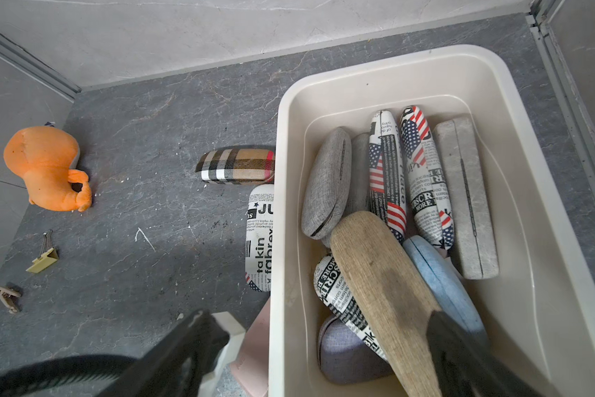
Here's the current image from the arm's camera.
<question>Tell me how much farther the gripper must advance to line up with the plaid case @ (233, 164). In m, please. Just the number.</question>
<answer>0.329</answer>
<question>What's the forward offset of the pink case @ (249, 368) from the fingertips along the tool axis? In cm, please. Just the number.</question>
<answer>11.9</answer>
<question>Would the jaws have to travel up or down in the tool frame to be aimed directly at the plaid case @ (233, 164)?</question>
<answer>down</answer>
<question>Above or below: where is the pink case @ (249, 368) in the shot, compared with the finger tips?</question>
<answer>below</answer>
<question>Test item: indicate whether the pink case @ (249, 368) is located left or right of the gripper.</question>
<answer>left</answer>
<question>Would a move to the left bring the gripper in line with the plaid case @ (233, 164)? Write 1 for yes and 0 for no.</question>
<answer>1</answer>
